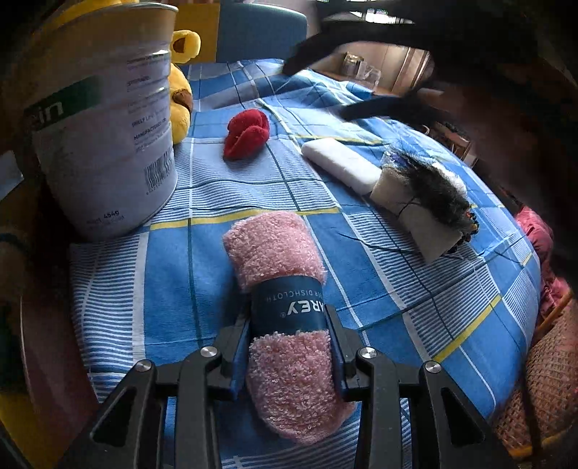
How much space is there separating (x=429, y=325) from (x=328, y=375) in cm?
11.1

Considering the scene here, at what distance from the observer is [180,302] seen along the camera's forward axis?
0.12 m

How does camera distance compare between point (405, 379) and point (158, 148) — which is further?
point (158, 148)

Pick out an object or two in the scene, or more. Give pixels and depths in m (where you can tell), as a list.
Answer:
- bed [415, 289]: 0.157 m
- red cloth [247, 133]: 0.215 m
- white block [343, 162]: 0.229 m
- tin [105, 119]
- dark wig [434, 191]: 0.164 m
- pink towel [285, 299]: 0.095 m

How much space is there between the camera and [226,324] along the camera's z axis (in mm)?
118

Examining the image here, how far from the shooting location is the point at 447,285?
16.5 cm

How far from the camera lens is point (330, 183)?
0.746 ft

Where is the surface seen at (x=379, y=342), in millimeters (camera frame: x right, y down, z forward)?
(59, 58, 125)

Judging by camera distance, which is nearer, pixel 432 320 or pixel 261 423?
pixel 261 423

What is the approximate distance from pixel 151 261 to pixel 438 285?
0.759 ft

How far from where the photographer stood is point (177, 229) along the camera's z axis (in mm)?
154

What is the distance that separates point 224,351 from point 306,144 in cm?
24.0

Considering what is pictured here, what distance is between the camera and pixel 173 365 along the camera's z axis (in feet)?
0.23

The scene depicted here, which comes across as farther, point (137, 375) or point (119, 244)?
point (119, 244)

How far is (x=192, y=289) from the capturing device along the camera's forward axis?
0.13m

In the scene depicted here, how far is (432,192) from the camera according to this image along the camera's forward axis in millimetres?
166

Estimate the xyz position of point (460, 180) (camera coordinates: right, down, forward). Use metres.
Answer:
(0.264, -0.108, 0.249)

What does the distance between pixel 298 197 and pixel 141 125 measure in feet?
0.48
